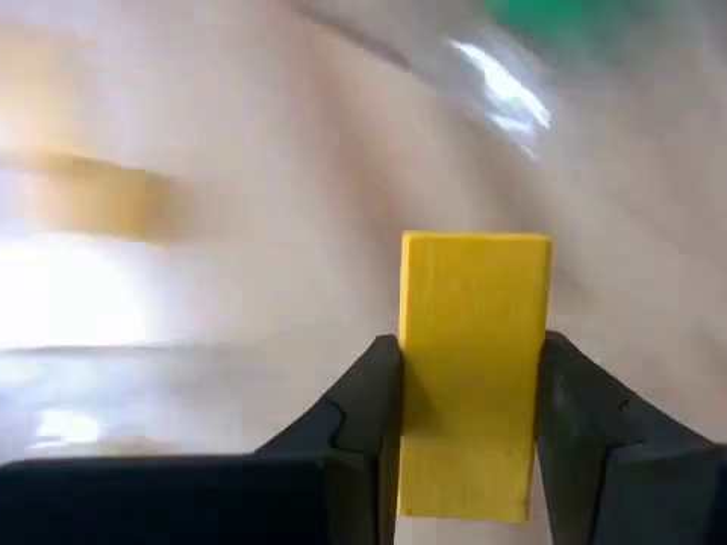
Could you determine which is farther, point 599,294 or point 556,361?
point 599,294

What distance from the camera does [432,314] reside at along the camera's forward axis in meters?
0.092

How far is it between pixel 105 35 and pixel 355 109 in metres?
0.157

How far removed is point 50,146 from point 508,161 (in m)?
0.256

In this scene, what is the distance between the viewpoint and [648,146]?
0.181m

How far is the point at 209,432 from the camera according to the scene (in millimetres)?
252

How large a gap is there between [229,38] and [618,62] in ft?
0.603

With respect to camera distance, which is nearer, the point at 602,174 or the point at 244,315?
the point at 602,174

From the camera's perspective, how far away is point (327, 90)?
232 millimetres

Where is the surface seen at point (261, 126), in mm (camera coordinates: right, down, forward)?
(-49, -71, 245)

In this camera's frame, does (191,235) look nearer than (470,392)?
No

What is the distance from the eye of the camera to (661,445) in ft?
0.187

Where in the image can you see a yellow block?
(473, 303)

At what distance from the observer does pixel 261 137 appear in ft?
0.802

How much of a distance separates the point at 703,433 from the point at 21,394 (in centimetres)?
34.8

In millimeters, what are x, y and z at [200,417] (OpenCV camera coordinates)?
(-81, 72, 254)

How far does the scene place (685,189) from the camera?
176 millimetres

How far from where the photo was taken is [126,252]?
27.4cm
